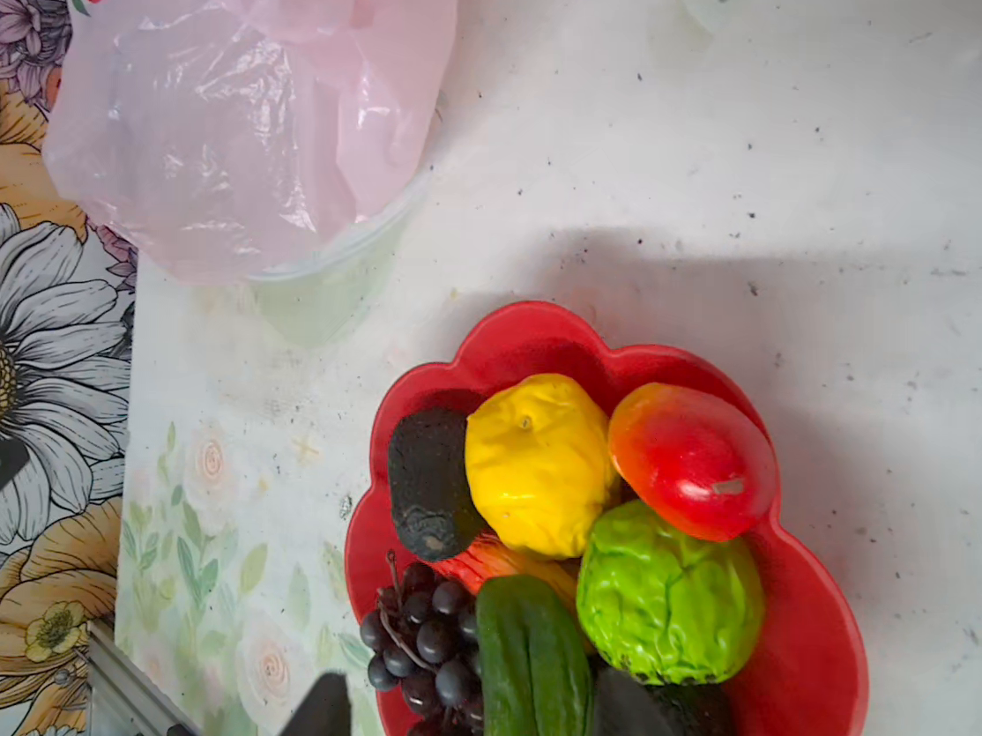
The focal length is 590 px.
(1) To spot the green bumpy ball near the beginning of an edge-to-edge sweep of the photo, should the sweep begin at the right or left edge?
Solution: right
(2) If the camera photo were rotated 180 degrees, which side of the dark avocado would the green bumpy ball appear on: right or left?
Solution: left
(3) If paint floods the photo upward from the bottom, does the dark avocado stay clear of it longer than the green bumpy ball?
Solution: yes
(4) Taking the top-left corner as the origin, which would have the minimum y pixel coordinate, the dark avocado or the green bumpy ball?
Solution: the dark avocado
